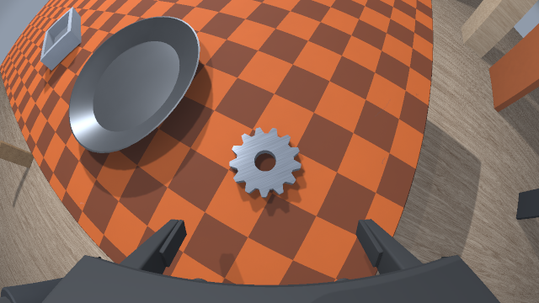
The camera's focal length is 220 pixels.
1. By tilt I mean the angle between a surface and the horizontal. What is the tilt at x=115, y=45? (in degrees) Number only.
34
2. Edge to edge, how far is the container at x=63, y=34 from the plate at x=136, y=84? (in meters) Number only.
0.09
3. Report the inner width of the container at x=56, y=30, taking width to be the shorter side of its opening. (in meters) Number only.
0.05
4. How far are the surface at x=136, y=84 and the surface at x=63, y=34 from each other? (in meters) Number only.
0.25
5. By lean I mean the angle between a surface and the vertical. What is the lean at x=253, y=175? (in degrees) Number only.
90
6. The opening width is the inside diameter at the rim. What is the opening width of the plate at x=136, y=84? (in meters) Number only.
0.14
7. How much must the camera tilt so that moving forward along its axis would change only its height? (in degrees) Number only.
16
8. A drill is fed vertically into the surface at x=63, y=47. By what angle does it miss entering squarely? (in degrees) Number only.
90
